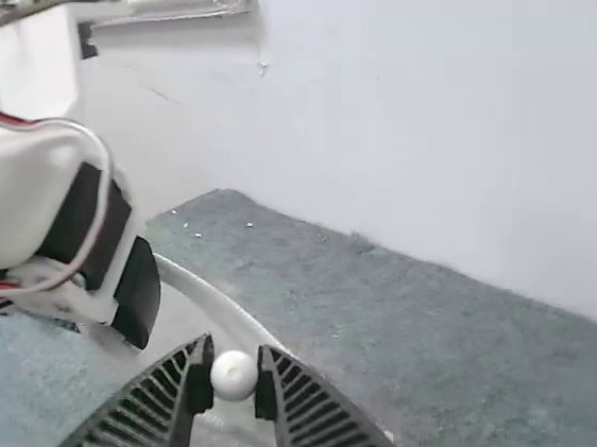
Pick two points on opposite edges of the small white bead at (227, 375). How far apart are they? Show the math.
Physical size ≈ 1.2 cm
Edge pixels: (210, 375), (257, 375)
Size in pixels = 257 - 210 = 47 px
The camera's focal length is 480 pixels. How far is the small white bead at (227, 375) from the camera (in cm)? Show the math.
Distance = focal length * physical size / size in pixels = 480 * 1.2 / 47 = 12.3 cm
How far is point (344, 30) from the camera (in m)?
0.468
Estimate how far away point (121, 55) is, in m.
0.779
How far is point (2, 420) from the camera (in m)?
0.365
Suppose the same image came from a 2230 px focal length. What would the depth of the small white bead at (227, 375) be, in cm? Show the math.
Distance = focal length * physical size / size in pixels = 2230 * 1.2 / 47 = 56.9 cm
